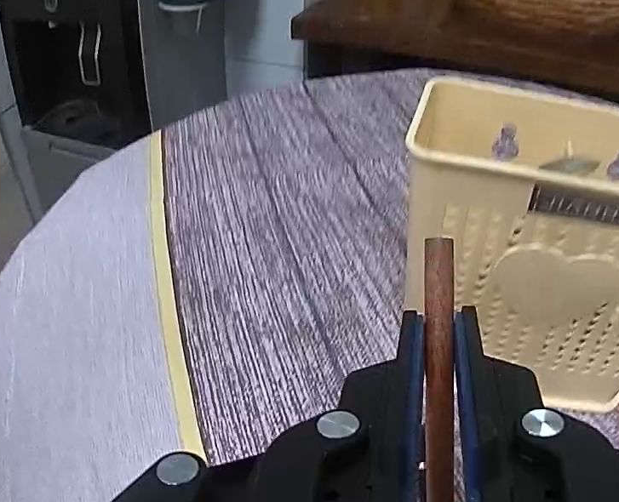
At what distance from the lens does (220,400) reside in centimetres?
27.9

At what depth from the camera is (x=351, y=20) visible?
0.75 meters

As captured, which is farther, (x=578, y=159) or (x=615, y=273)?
(x=578, y=159)

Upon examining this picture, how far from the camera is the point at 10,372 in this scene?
291 mm

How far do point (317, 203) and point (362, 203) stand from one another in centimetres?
3.5

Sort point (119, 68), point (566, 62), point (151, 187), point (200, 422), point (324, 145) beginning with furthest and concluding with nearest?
1. point (119, 68)
2. point (566, 62)
3. point (324, 145)
4. point (151, 187)
5. point (200, 422)

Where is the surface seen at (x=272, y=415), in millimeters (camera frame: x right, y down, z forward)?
(-23, 88, 273)

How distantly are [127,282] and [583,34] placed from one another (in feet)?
2.34

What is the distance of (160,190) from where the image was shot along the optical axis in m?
0.42

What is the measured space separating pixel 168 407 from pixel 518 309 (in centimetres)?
19.3

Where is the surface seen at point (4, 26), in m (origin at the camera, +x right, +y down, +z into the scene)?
(-0.548, -0.347, 0.725)

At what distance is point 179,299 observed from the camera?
0.34 m

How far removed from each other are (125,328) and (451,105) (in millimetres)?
235

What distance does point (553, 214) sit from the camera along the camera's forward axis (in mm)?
177

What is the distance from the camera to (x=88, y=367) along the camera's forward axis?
0.30 meters

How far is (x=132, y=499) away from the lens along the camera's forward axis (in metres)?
0.07

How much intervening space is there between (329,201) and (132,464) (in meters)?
0.24

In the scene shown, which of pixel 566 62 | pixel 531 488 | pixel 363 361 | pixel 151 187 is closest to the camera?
pixel 531 488

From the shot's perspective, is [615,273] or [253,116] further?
[253,116]

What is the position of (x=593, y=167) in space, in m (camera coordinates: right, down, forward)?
(0.136, -0.039, 0.223)

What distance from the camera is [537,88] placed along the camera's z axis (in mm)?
557

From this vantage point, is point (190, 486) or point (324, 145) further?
point (324, 145)

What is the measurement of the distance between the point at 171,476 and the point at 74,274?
1.029 feet
